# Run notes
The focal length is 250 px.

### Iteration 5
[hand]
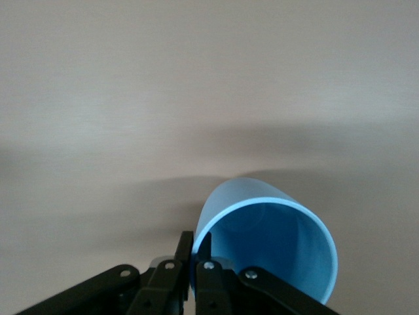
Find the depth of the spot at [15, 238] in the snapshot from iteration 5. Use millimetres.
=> Approx. 246mm

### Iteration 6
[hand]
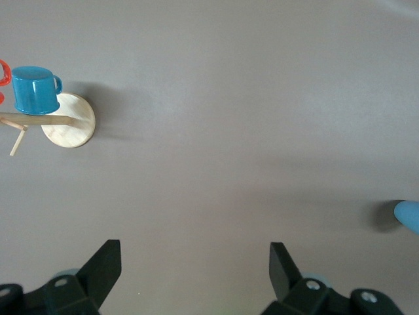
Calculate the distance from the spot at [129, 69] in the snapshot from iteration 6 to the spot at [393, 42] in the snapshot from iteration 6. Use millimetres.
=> Approx. 606mm
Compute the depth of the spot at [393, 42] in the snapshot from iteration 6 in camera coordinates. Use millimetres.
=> Approx. 571mm
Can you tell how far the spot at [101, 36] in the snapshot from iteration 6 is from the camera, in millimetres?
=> Approx. 584mm
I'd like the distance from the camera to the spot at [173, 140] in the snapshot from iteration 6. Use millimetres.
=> Approx. 615mm
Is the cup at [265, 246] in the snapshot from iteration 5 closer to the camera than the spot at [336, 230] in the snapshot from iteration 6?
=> Yes
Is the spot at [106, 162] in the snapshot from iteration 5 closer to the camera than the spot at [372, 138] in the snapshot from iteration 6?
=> Yes
